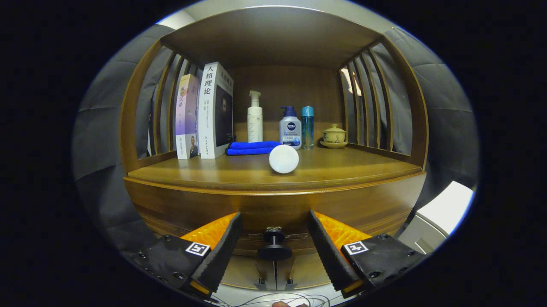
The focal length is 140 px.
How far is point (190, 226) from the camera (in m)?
0.144
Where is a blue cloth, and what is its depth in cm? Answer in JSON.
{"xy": [238, 145], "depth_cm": 32.5}
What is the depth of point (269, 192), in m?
0.139
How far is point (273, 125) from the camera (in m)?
0.486
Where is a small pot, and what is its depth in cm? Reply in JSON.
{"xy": [333, 133], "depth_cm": 39.8}
